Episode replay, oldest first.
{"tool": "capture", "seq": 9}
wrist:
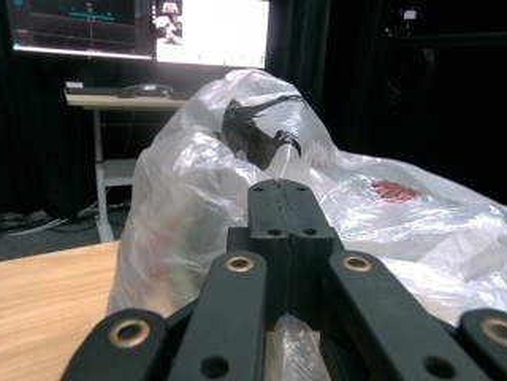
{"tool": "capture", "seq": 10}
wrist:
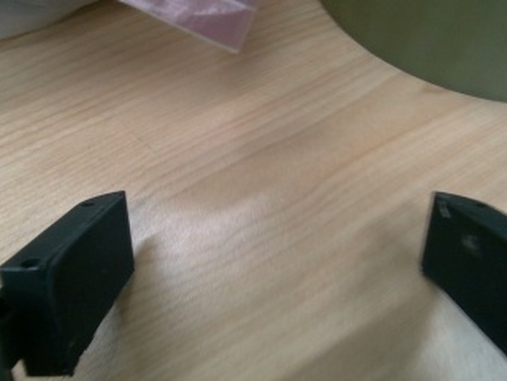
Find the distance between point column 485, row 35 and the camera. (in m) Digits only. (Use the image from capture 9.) 1.10
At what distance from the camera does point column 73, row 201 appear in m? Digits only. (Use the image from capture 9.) 1.86
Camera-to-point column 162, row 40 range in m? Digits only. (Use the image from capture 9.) 1.71
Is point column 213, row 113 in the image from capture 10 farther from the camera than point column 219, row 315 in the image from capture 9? Yes.
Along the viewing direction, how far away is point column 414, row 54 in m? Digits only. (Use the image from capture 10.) 0.13
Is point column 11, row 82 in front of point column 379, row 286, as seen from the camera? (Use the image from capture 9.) No.
